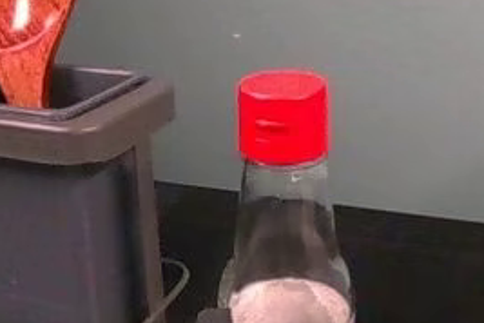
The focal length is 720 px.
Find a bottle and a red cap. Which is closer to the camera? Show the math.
Bottle: at (289, 285), depth ≈ 23.7 cm
Red cap: at (281, 100), depth ≈ 21.4 cm
Compare the depths: 21.4 < 23.7
Closer to the camera: red cap
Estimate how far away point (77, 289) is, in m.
0.25
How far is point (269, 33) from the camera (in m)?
0.82
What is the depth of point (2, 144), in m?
0.22
